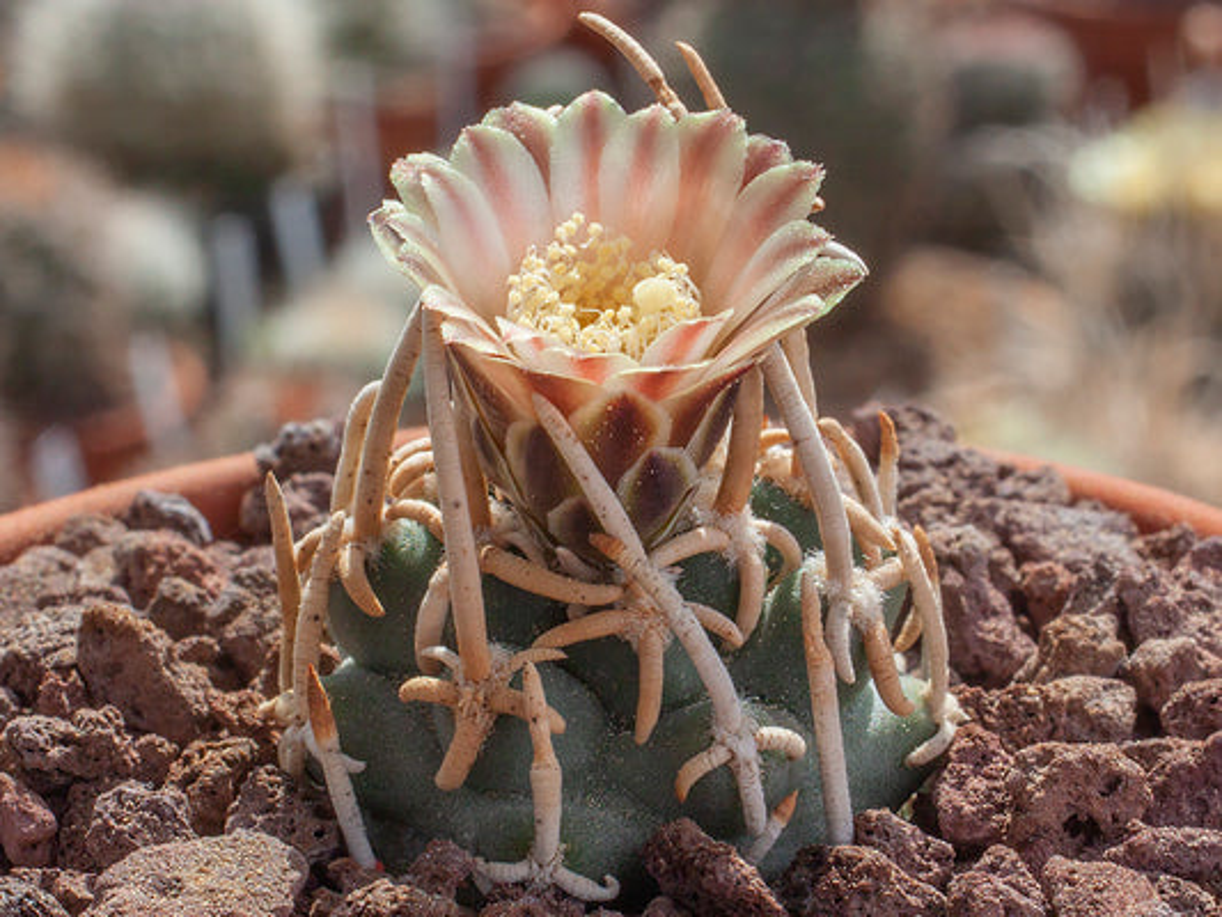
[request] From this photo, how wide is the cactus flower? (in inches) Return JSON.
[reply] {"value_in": 1.1}
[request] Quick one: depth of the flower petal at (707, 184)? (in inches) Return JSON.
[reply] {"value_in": 6.8}
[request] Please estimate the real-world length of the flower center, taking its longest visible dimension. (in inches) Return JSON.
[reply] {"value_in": 0.5}
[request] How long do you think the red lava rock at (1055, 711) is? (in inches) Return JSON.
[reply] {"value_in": 0.5}
